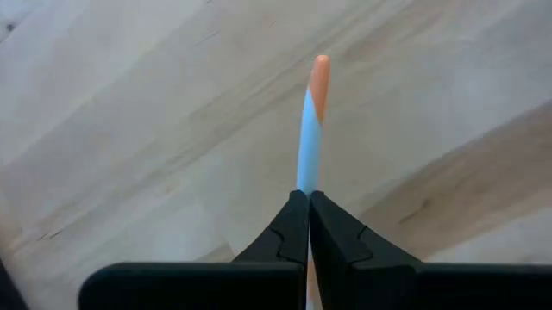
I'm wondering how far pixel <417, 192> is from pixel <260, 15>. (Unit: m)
0.122 m
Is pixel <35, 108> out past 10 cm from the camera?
yes
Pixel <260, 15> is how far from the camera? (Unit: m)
0.146 m
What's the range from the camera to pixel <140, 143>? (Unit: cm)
16.8 cm
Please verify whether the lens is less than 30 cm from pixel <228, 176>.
yes
